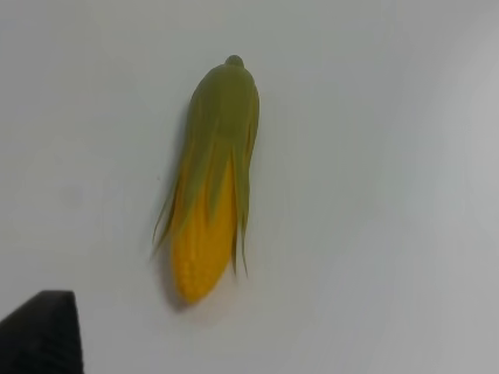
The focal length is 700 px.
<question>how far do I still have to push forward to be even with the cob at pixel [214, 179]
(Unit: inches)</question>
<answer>11.7</answer>
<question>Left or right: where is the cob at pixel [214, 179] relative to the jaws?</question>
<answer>left</answer>
